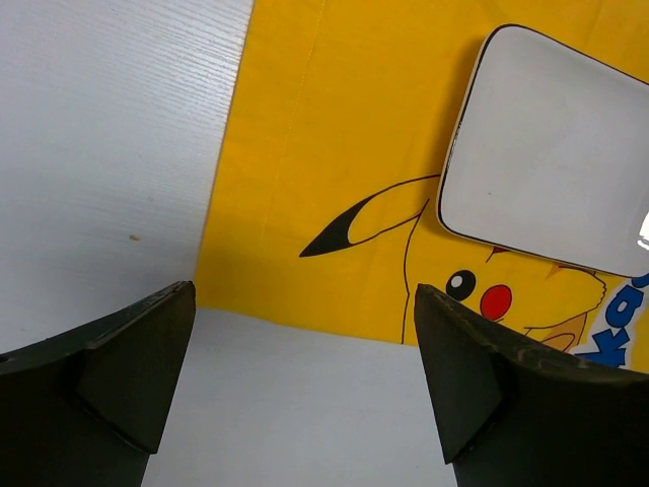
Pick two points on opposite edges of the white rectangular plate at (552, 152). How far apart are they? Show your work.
Actual size ≈ 15.6 cm
Opposite edges: (537, 255), (590, 57)
Size in the image = sqrt((590 - 537)^2 + (255 - 57)^2) = 205 px
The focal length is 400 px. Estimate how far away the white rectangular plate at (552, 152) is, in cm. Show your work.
Depth = focal length * actual size / size in the image = 400 * 15.6 / 205 = 30.4 cm
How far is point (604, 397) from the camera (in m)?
0.049
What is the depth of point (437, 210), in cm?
29.8
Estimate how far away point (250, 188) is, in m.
0.284
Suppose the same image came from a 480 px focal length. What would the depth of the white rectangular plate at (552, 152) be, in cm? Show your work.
Depth = focal length * actual size / size in the image = 480 * 15.6 / 205 = 36.5 cm
